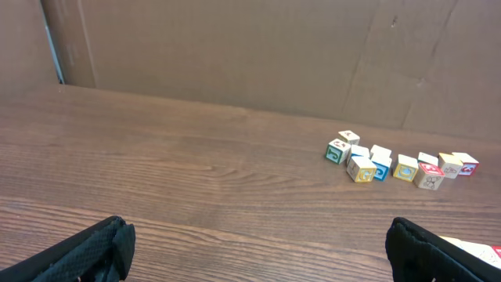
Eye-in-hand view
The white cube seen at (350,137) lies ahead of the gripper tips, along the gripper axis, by 0.361 m.
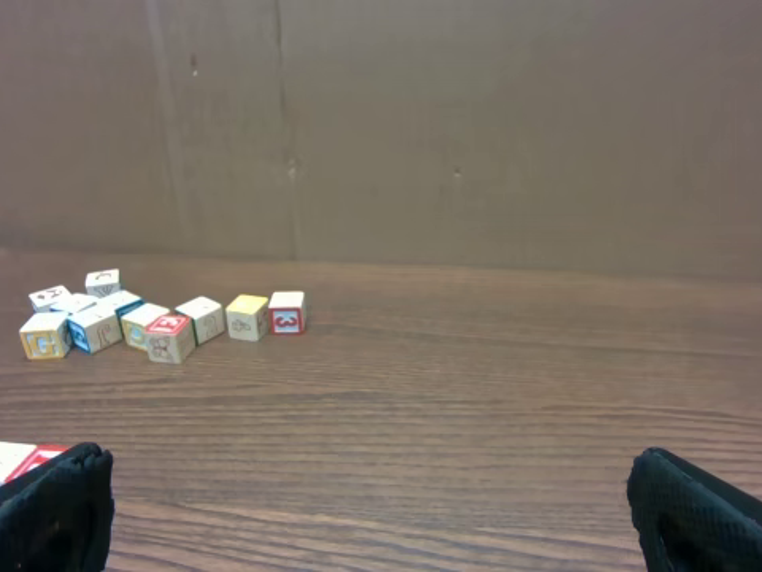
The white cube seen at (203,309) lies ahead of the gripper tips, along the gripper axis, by 0.344 m.
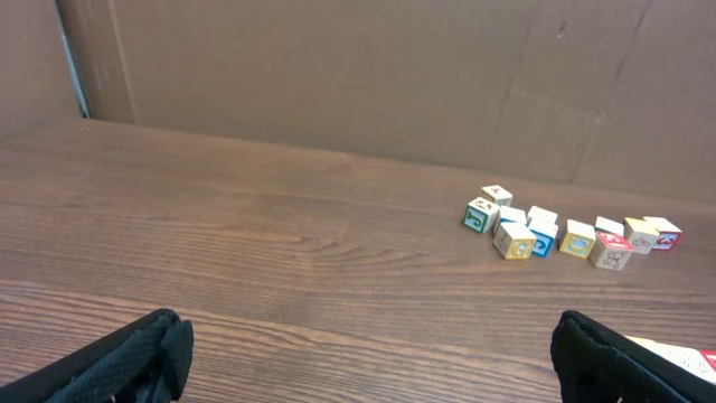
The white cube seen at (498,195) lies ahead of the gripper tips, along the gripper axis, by 0.361 m.
